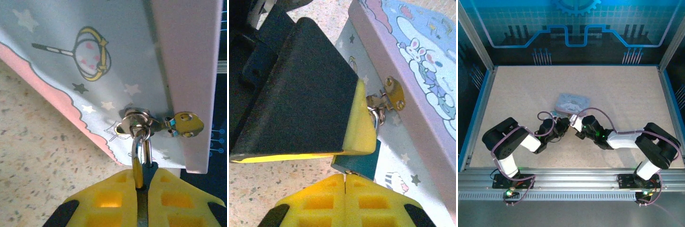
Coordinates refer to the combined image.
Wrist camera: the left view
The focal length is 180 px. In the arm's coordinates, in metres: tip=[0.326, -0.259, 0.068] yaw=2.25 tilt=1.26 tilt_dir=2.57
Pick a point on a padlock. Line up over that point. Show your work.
Padlock: at (136, 150)
Going straight down, the gripper lands at: (54, 164)
Error right in the image ≈ -0.009 m (measured in the arm's xy plane; from this camera angle, the point appears right of the landing spot)
Error up in the image ≈ 0.019 m
Image right, in the arm's axes = (cos(yaw), sin(yaw)) = (cos(2.25), sin(2.25)) = (-0.628, 0.778)
Image up, in the arm's axes = (-sin(yaw), cos(yaw)) = (-0.778, -0.628)
Move = error right · image right + error up · image up = -0.009 · (-0.628, 0.778) + 0.019 · (-0.778, -0.628) = (-0.009, -0.019) m
Target = tip + move = (0.326, -0.259) + (-0.009, -0.019) = (0.317, -0.278) m
Length of the move = √((-0.009)² + (-0.019)²) = 0.021 m
Lined up to begin with (within 0.02 m)? 0.021 ≥ 0.02, so no
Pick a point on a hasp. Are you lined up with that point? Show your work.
Hasp: at (133, 120)
Going straight down, the gripper lands at: (54, 164)
Error right in the image ≈ -0.002 m
Error up in the image ≈ 0.031 m
Image right, in the arm's axes = (cos(yaw), sin(yaw)) = (cos(2.25), sin(2.25)) = (-0.628, 0.778)
Image up, in the arm's axes = (-sin(yaw), cos(yaw)) = (-0.778, -0.628)
Move = error right · image right + error up · image up = -0.002 · (-0.628, 0.778) + 0.031 · (-0.778, -0.628) = (-0.023, -0.021) m
Target = tip + move = (0.326, -0.259) + (-0.023, -0.021) = (0.303, -0.280) m
Length of the move = √((-0.023)² + (-0.021)²) = 0.031 m
Lined up (within 0.02 m)? 0.031 ≥ 0.02, so no
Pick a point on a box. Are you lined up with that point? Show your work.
Box: at (78, 70)
Going straight down, the gripper lands at: (54, 164)
Error right in the image ≈ -0.022 m (measured in the arm's xy plane; from this camera angle, the point appears right of the landing spot)
Error up in the image ≈ 0.052 m
Image right, in the arm's axes = (cos(yaw), sin(yaw)) = (cos(2.25), sin(2.25)) = (-0.628, 0.778)
Image up, in the arm's axes = (-sin(yaw), cos(yaw)) = (-0.778, -0.628)
Move = error right · image right + error up · image up = -0.022 · (-0.628, 0.778) + 0.052 · (-0.778, -0.628) = (-0.027, -0.050) m
Target = tip + move = (0.326, -0.259) + (-0.027, -0.050) = (0.299, -0.309) m
Length of the move = √((-0.027)² + (-0.050)²) = 0.057 m
Lined up (within 0.02 m)? 0.057 ≥ 0.02, so no
